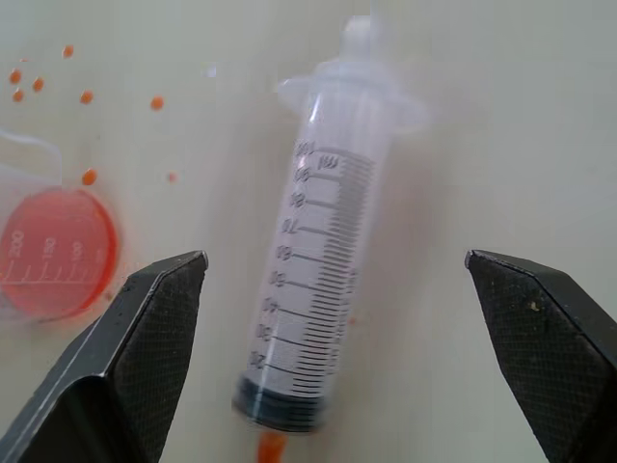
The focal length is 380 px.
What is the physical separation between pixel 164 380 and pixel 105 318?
0.017 m

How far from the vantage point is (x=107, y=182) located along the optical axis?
0.665 ft

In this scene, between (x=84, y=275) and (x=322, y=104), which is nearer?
(x=322, y=104)

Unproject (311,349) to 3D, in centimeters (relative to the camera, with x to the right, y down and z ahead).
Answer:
(0.2, 4.1, 13.4)

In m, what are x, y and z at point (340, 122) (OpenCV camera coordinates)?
(0.013, -0.040, 0.140)

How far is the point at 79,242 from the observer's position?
0.181 meters

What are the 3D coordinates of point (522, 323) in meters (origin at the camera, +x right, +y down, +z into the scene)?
(0.044, 0.019, 0.077)

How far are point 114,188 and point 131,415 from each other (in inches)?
6.59

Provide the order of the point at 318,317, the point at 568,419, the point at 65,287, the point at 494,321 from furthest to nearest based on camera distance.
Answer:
the point at 65,287 → the point at 318,317 → the point at 494,321 → the point at 568,419

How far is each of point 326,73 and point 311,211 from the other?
5.5 cm

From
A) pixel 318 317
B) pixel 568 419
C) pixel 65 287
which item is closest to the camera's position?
pixel 568 419

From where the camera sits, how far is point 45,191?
0.190 meters

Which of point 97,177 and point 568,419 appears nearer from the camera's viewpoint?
point 568,419

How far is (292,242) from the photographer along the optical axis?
5.49 inches

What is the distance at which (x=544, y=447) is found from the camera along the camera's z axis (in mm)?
70

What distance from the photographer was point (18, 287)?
0.162 metres

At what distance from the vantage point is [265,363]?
0.136 meters

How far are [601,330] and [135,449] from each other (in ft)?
0.258

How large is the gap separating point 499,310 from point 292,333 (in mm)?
71

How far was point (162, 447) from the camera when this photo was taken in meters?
0.069

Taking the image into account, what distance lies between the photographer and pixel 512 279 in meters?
0.080

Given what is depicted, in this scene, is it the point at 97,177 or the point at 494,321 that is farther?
the point at 97,177

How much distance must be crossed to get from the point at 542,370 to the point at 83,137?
234 millimetres
